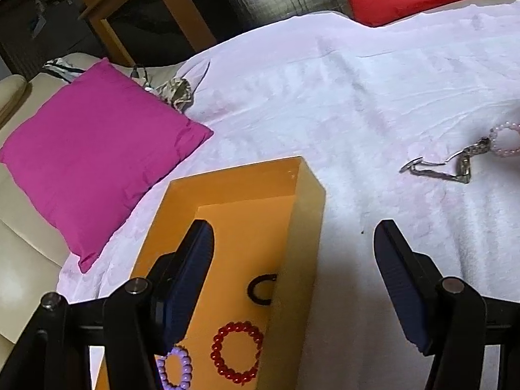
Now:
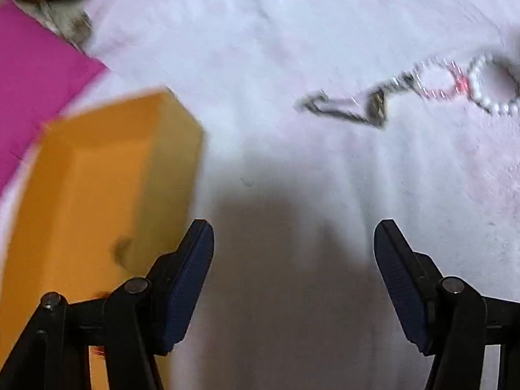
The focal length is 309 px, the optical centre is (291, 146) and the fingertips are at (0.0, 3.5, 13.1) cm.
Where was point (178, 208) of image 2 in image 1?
[310, 255]
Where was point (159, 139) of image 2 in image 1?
[296, 198]
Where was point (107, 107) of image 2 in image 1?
[236, 167]
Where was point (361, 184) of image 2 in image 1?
[455, 228]
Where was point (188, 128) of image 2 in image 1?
[316, 188]
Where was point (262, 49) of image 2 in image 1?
[363, 120]
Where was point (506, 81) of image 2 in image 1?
out of view
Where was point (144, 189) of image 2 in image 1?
[284, 241]
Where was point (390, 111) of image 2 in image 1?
[474, 169]
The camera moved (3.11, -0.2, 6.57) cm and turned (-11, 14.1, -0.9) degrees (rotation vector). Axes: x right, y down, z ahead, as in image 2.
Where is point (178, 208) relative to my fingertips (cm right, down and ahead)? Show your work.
In image 1: (310, 255)
Lens distortion: too large to triangulate
Estimated depth ≈ 21.2 cm
Right of the camera ≈ -8.3 cm
Down from the camera ≈ 4.5 cm
Offset = (right, down, depth) - fingertips = (-8.3, 4.5, 21.2) - (0.0, 3.5, 13.1) = (-8.3, 1.0, 8.1) cm
Would the fingertips close on that exact spot? no
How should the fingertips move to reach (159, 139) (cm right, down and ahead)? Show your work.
In image 1: (296, 198)
Lens distortion: too large to triangulate
Estimated depth ≈ 19.9 cm
Right of the camera ≈ -9.1 cm
Down from the camera ≈ -0.5 cm
Offset = (right, down, depth) - fingertips = (-9.1, -0.5, 19.9) - (0.0, 3.5, 13.1) = (-9.1, -4.0, 6.8) cm
Would the fingertips close on that exact spot? no
